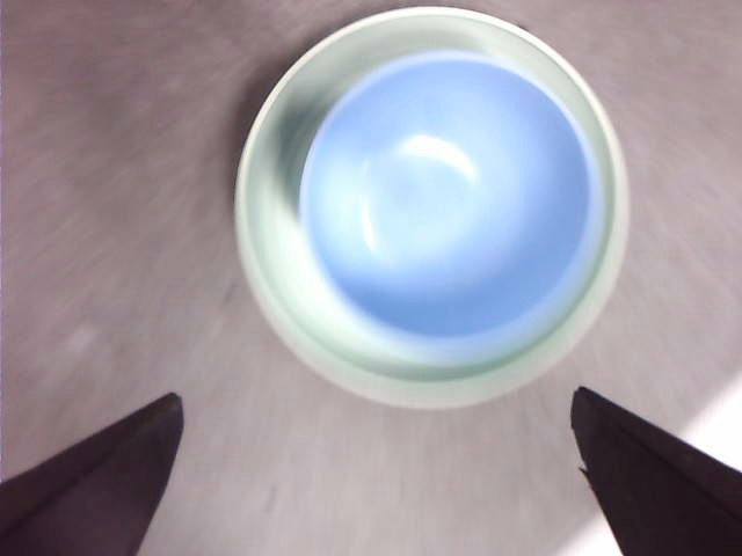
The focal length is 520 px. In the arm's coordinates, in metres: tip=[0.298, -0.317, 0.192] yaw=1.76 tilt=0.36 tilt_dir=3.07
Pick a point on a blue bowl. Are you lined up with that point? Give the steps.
Blue bowl: at (455, 213)
Spot straight below the gripper: (353, 330)
Offset right in the image ≈ 0.057 m
Offset up in the image ≈ 0.062 m
Image right, in the arm's axes = (cos(yaw), sin(yaw)) = (cos(1.76), sin(1.76)) = (-0.188, 0.982)
Image up, in the arm's axes = (-sin(yaw), cos(yaw)) = (-0.982, -0.188)
Move = offset right * image right + offset up * image up = 0.057 * (-0.188, 0.982) + 0.062 * (-0.982, -0.188) = (-0.072, 0.044) m
Goal = tip + move = (0.298, -0.317) + (-0.072, 0.044) = (0.226, -0.273) m
Length of the move = sqrt((-0.072)^2 + 0.044^2) = 0.084 m
Lined up (within 0.02 m)? 0.084 >= 0.02, so no
